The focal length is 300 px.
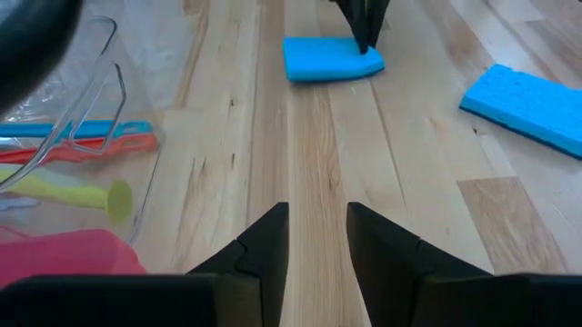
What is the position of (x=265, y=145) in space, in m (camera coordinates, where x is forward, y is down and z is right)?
(0.264, -0.018, -0.024)

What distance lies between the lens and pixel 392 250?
0.069m

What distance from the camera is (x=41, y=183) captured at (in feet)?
0.652

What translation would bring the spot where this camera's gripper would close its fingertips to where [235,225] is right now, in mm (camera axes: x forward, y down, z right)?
(110, 25, -53)

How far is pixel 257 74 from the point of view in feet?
1.074

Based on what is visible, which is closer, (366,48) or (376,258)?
(376,258)

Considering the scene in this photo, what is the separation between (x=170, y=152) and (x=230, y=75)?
4.55 inches

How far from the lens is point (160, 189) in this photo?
0.247 meters

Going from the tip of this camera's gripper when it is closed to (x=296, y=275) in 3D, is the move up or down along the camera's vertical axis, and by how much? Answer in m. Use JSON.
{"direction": "down", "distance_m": 0.053}

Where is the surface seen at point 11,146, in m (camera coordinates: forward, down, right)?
(0.281, -0.019, -0.272)

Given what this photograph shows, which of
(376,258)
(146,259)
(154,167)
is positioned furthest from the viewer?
(154,167)

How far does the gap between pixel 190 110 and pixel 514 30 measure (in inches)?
14.40

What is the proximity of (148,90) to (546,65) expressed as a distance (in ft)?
1.365

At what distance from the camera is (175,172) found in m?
0.257

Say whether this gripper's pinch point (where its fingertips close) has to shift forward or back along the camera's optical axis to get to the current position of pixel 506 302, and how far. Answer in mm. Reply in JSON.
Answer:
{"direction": "back", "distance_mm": 72}

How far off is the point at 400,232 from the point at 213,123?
242 mm

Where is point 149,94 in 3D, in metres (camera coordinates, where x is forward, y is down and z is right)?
(0.329, -0.081, -0.161)

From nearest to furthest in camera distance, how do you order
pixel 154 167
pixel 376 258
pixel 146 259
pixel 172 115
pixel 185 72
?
pixel 376 258, pixel 146 259, pixel 154 167, pixel 172 115, pixel 185 72

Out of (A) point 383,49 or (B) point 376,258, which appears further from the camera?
(A) point 383,49

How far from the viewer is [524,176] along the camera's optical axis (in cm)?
21.7

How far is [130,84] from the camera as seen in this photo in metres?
0.345

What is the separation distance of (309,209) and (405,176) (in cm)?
7.9

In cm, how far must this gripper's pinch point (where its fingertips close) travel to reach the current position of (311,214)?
11.0

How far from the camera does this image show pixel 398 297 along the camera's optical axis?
6.7 cm

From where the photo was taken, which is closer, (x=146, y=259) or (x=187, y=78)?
(x=146, y=259)

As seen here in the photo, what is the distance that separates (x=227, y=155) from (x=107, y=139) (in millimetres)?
129

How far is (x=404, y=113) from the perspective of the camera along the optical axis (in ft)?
0.879
